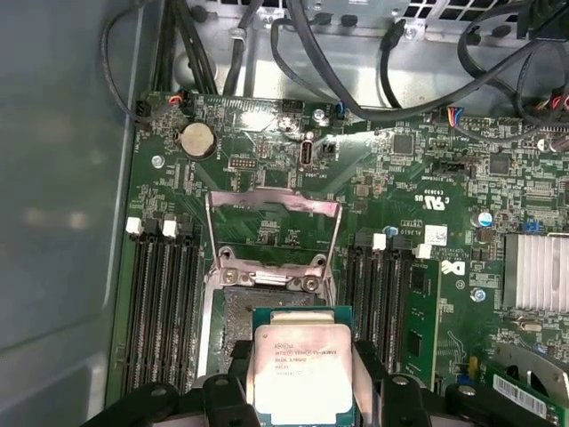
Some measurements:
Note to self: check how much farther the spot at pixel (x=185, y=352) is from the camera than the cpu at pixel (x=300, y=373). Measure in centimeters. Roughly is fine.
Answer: 5 cm
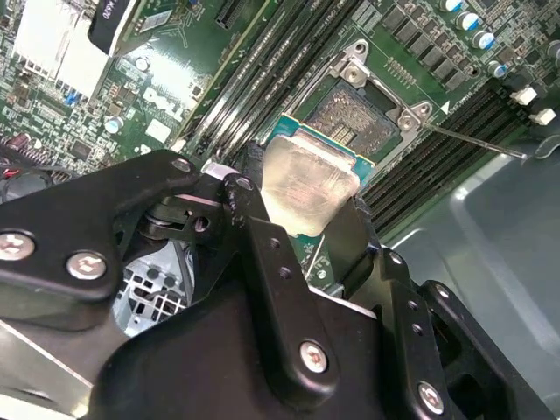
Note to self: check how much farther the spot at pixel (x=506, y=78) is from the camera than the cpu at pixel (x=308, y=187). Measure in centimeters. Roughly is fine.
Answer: 5 cm
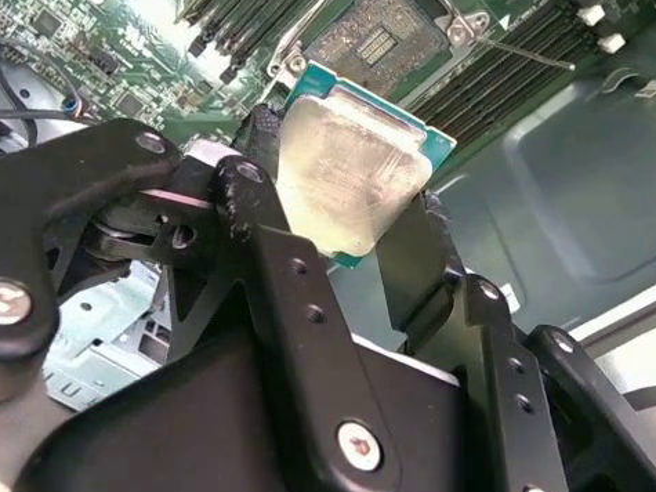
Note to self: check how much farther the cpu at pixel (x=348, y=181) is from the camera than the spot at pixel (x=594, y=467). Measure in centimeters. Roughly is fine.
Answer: 5 cm
